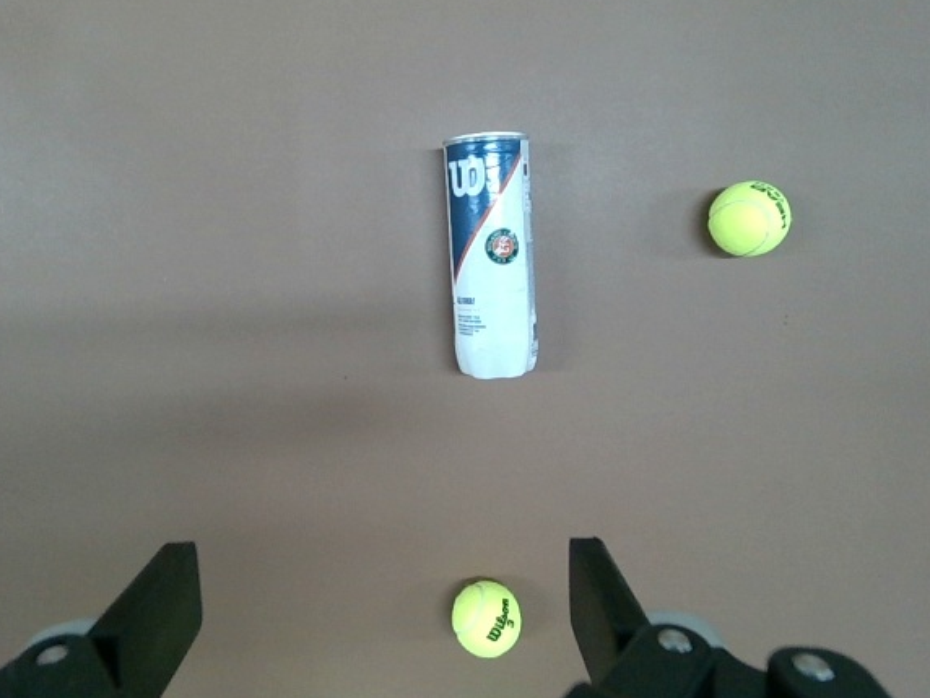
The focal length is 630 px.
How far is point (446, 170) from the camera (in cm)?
54.3
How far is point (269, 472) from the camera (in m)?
0.63
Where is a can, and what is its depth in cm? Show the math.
Pixel: (485, 163)
Edges: (485, 132), (498, 376)
Apparent size = sqrt((498 - 485)^2 + (376 - 132)^2) = 244 px
Physical size: about 20.5 cm
Distance from the camera = focal length * physical size / apparent size = 630 * 20.5 / 244 = 52.9 cm
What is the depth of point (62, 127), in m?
0.58
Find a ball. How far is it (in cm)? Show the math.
Pixel: (750, 215)
Edges: (750, 181), (750, 256)
Apparent size = 256 - 181 = 75 px
Physical size: about 6.5 cm
Distance from the camera = focal length * physical size / apparent size = 630 * 6.5 / 75 = 54.6 cm
